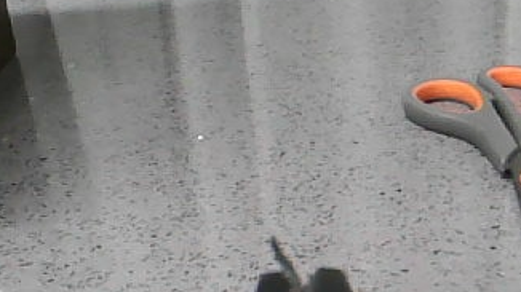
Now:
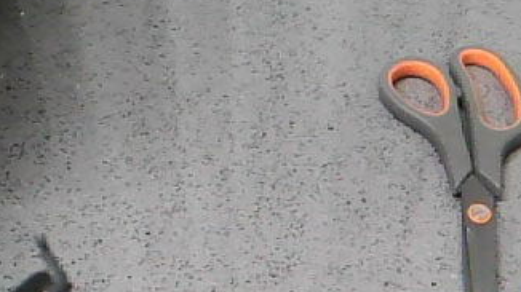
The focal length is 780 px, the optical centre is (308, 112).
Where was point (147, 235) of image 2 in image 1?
[153, 237]
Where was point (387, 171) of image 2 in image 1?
[423, 167]
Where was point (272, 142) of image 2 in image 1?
[292, 158]
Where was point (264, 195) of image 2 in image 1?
[286, 196]
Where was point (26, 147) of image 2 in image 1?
[24, 185]
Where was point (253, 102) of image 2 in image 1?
[270, 133]
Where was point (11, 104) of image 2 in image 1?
[13, 156]
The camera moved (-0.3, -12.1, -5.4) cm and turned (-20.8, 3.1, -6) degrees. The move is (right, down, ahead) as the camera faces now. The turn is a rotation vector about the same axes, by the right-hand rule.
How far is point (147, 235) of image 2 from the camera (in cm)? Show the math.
Same point in image 1: (153, 237)
Lens distortion: small
With the camera's turn undone = (153, 237) rotated by (20.8, -3.1, 6) degrees = (109, -69)
Shift in y = -69 − 235 = -304 px
Pixels from centre = -69 − 112 = -181 px
Depth = (focal length × move down − pixels from centre × move ahead) ÷ shift = (780 × (-12.1) − (-181) × (-5.4)) ÷ (-304) = (-9438 − 977.4) ÷ (-304) = -10415.4 ÷ (-304) = 34.3 cm
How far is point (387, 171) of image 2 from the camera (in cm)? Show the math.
Same point in image 1: (423, 167)
Lens distortion: small
With the camera's turn undone = (423, 167) rotated by (20.8, -3.1, 6) degrees = (392, -112)
Shift in y = -112 − 171 = -283 px
Pixels from centre = -112 − 112 = -224 px
Depth = (focal length × move down − pixels from centre × move ahead) ÷ shift = (780 × (-12.1) − (-224) × (-5.4)) ÷ (-283) = (-9438 − 1209.6) ÷ (-283) = -10647.6 ÷ (-283) = 37.6 cm
